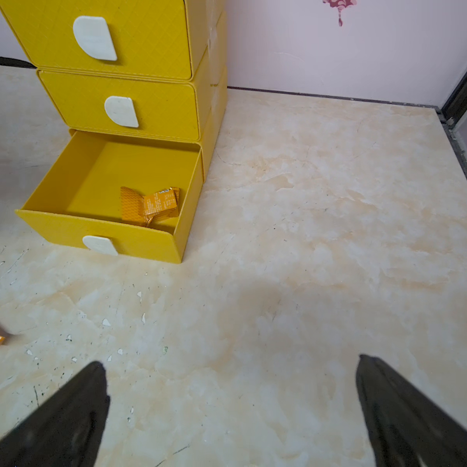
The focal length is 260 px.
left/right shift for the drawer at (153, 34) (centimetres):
7.7 to the left
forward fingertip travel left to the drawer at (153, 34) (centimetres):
22.8
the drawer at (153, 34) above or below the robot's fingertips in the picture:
above
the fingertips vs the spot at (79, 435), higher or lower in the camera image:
higher
